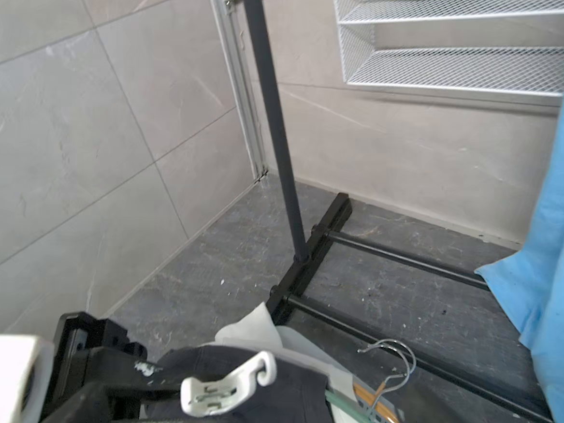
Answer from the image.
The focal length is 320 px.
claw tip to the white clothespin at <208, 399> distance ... 0.08 m.
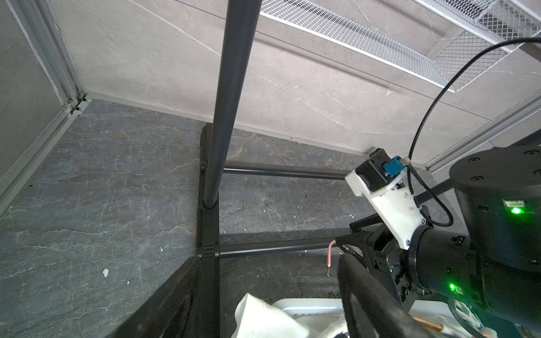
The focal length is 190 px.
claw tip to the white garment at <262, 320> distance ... 0.15 m.
